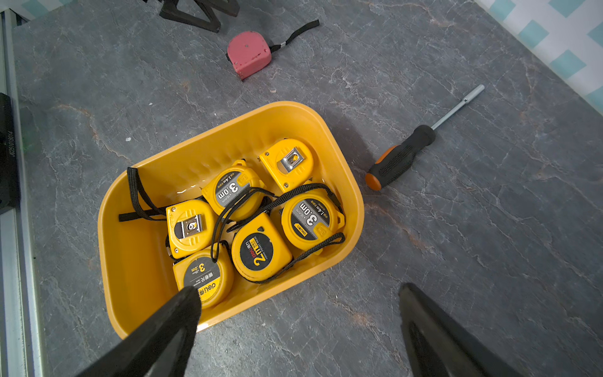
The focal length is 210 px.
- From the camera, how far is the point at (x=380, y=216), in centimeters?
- 25.0 cm.
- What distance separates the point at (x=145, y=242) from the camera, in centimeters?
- 23.9 cm.
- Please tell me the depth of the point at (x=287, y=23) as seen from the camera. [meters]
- 0.342 m.
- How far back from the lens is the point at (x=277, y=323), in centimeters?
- 22.8 cm.
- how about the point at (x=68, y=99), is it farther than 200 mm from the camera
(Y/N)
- Y.
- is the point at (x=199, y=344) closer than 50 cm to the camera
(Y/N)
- Y.
